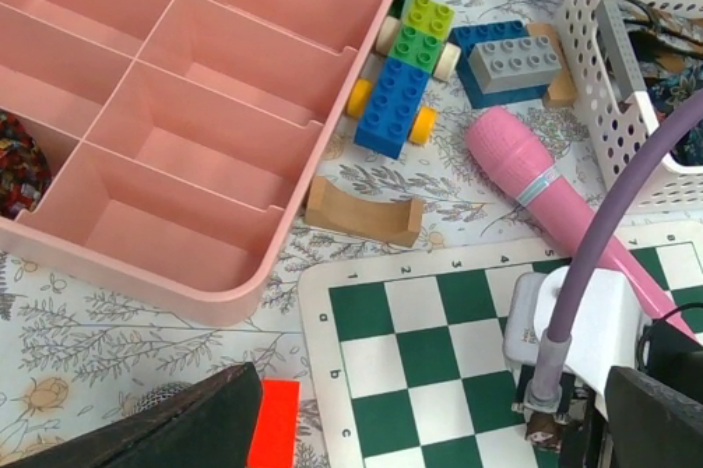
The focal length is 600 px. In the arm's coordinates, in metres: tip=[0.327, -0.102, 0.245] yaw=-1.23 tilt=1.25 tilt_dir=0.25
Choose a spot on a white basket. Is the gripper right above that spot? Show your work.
White basket: pixel (617, 126)
Spot straight below the gripper: (327, 467)
Offset right in the image ≈ 0.196 m
Offset up in the image ≈ 0.252 m
Image right, in the arm's axes = (cos(yaw), sin(yaw)) = (cos(-1.23), sin(-1.23)) = (0.334, -0.942)
Image up, in the arm's axes = (-sin(yaw), cos(yaw)) = (0.942, 0.334)
Move = offset right × image right + offset up × image up = 0.196 × (0.334, -0.942) + 0.252 × (0.942, 0.334) = (0.303, -0.100) m
New position = tip + move = (0.327, -0.102) + (0.303, -0.100) = (0.630, -0.202) m
Distance to move = √(0.303² + (-0.100)²) = 0.319 m
Lined up (within 0.02 m)? 0.319 ≥ 0.02, so no
